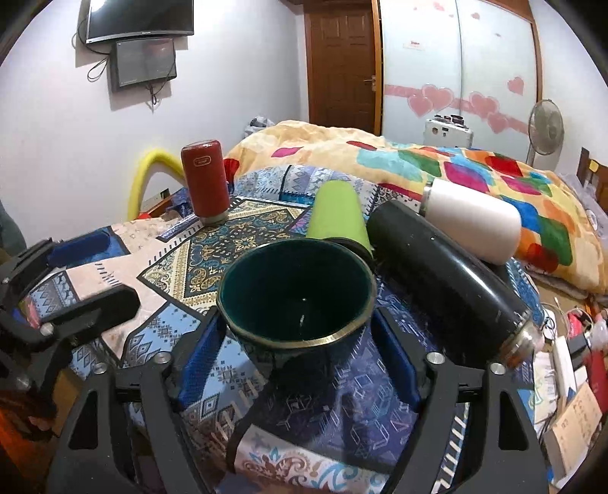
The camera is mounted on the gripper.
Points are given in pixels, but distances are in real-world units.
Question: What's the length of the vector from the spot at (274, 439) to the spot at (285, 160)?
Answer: approx 61.8 centimeters

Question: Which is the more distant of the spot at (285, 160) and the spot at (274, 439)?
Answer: That's the spot at (285, 160).

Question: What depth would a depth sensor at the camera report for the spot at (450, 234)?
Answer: Approximately 23.4 centimeters.

